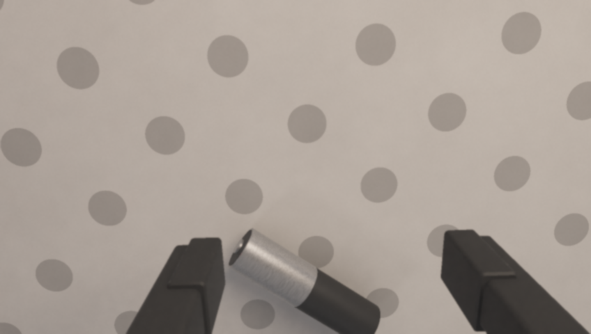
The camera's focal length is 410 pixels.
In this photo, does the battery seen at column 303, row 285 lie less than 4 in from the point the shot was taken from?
no
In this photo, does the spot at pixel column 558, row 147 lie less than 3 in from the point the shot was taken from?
no
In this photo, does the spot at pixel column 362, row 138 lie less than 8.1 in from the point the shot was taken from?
yes
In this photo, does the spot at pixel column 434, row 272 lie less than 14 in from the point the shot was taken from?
yes
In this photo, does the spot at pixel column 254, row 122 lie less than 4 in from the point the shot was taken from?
no
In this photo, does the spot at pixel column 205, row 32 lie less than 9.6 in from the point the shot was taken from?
yes
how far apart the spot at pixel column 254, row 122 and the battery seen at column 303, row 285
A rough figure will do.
3 in
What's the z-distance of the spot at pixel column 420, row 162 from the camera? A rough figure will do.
7 in
